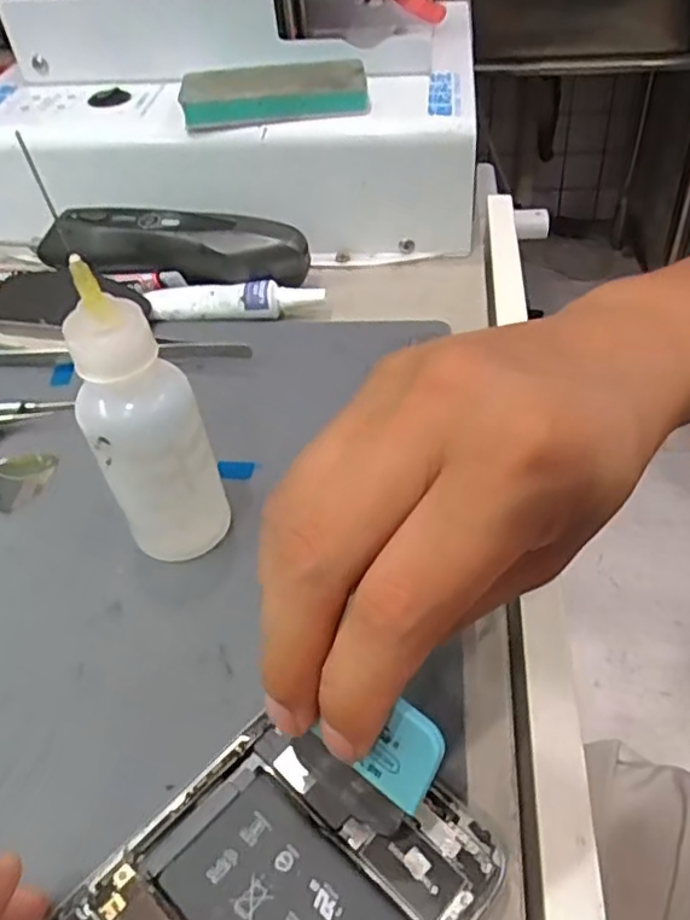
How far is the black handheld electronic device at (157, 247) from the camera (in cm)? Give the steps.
Edge pixels: (42, 238), (310, 256)
Physical size ~ 14.0 cm
Size in the image = sqrt((310 - 42)**2 + (256 - 238)**2) = 269 px
Focal length ~ 700 px
Distance = focal length * physical size / size in the image = 700 * 14.0 / 269 = 36.4 cm
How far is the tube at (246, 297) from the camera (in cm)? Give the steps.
Edge pixels: (148, 302), (325, 299)
Physical size ~ 8.7 cm
Size in the image = sqrt((325 - 148)**2 + (302 - 299)**2) = 177 px
Distance = focal length * physical size / size in the image = 700 * 8.7 / 177 = 34.4 cm
